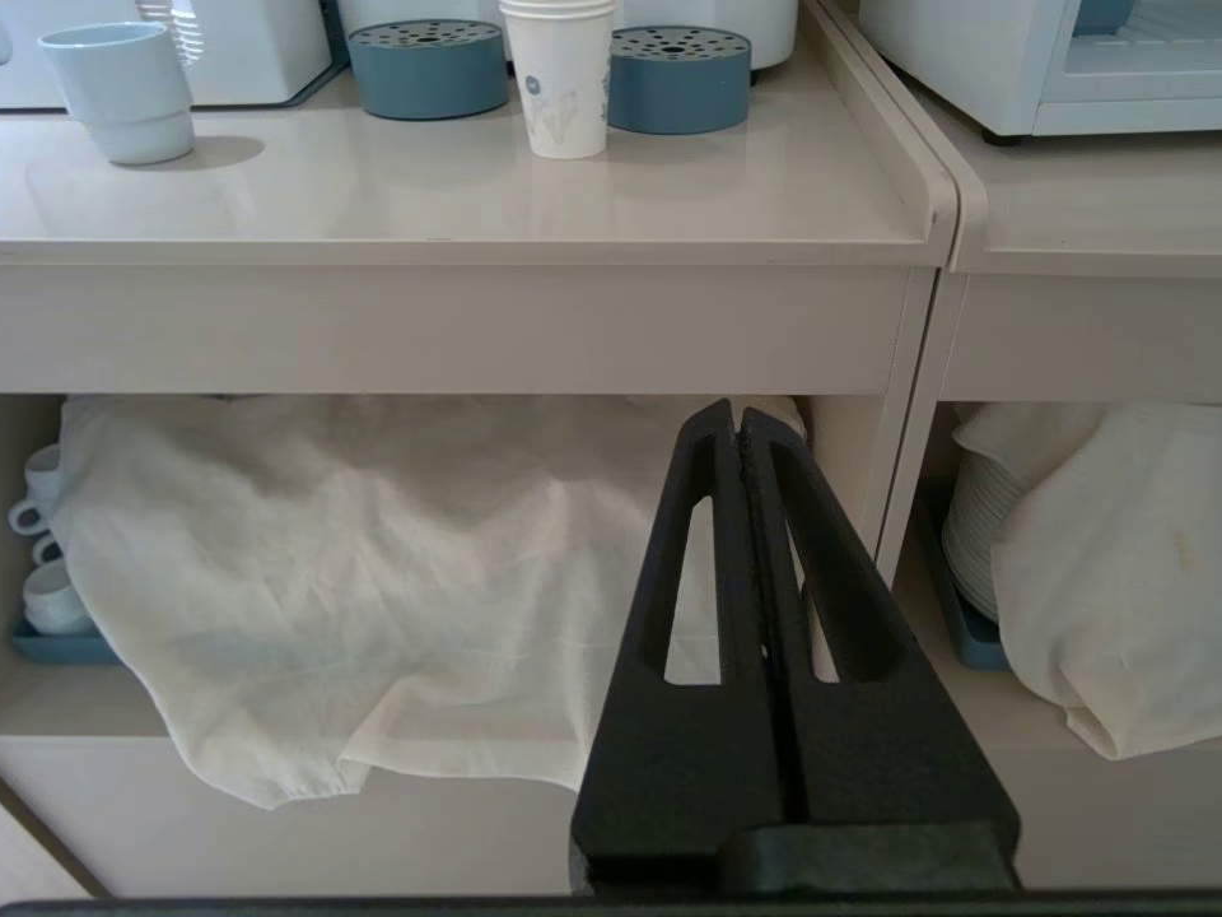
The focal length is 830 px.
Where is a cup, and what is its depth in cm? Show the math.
Location: (124, 84)
Edges: (68, 110), (184, 73)
Apparent size = √((184 - 68)² + (110 - 73)²) = 122 px
Actual size ≈ 7.4 cm
Depth = focal length × actual size / apparent size = 830 × 7.4 / 122 = 50.3 cm
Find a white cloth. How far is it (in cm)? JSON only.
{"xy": [355, 558], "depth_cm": 74.7}
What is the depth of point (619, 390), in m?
0.52
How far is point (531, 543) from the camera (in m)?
0.73
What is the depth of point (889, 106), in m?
0.56
